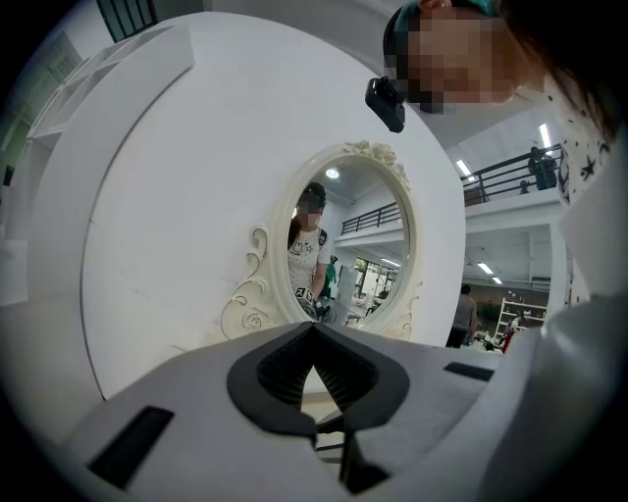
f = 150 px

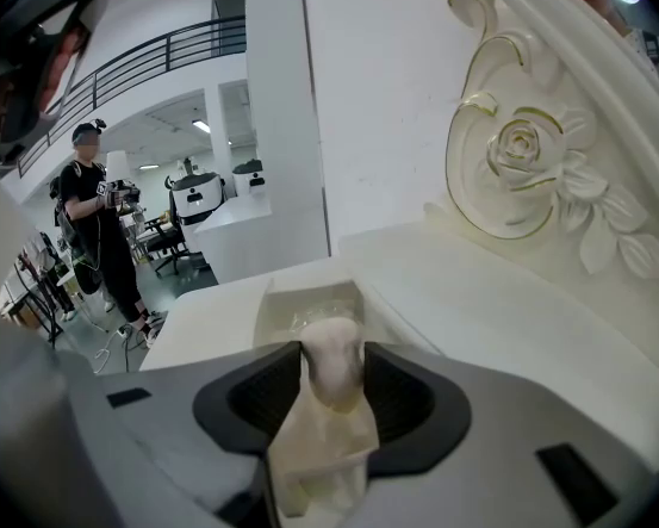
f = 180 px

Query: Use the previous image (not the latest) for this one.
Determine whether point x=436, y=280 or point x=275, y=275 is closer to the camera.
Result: Point x=275, y=275.
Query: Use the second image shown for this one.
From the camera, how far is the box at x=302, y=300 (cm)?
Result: 17.7 centimetres.
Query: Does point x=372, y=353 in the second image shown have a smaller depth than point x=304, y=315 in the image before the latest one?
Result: Yep.
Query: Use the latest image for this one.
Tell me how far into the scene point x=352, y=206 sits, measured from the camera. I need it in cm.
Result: 55.5 centimetres.
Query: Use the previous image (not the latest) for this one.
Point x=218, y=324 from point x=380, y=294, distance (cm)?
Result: 50.6 centimetres.
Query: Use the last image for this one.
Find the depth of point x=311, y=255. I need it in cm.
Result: 94.9 centimetres.
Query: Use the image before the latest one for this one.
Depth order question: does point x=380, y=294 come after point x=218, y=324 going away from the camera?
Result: Yep.
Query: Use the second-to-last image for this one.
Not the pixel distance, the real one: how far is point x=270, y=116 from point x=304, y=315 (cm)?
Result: 61.6 centimetres.
